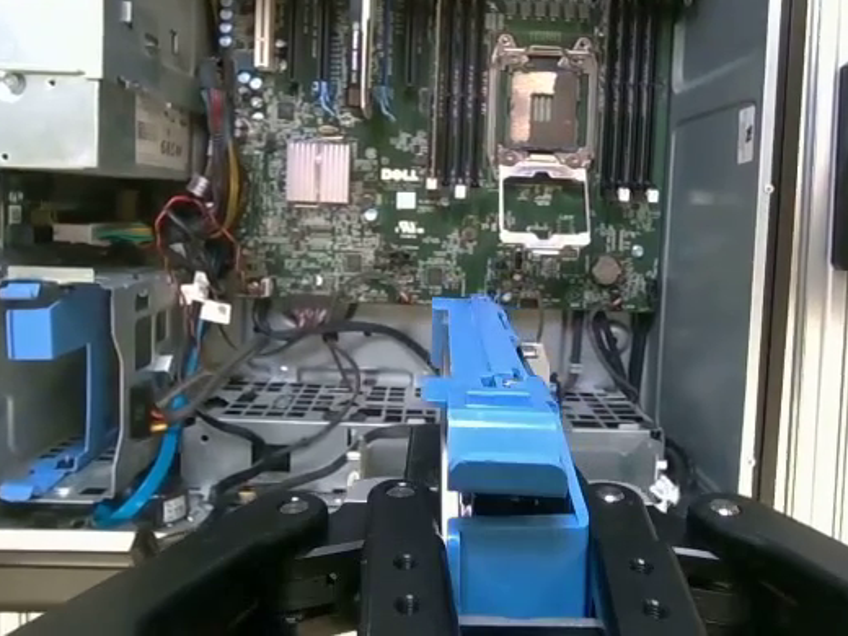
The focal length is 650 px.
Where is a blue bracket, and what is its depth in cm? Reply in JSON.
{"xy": [521, 563], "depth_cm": 9.8}
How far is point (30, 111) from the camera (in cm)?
31.8
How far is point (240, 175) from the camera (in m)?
0.40
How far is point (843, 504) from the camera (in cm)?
51.0
